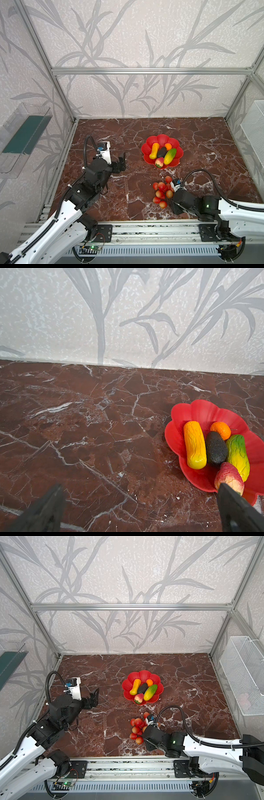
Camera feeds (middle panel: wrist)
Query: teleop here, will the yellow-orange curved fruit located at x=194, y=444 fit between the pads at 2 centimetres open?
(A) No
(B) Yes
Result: A
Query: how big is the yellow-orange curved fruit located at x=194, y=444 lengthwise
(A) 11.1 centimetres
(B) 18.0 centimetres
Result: A
